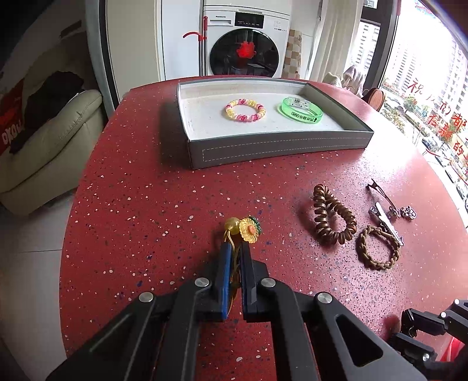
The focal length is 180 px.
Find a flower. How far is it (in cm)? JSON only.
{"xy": [247, 226], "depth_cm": 13.4}
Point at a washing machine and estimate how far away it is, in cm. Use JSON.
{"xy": [254, 53], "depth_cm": 94.7}
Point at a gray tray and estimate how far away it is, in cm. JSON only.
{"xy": [218, 139], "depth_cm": 16.2}
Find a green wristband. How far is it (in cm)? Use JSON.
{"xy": [307, 109], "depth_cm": 28.2}
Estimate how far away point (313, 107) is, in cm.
28.0
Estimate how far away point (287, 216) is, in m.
0.159
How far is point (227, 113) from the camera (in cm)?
24.9
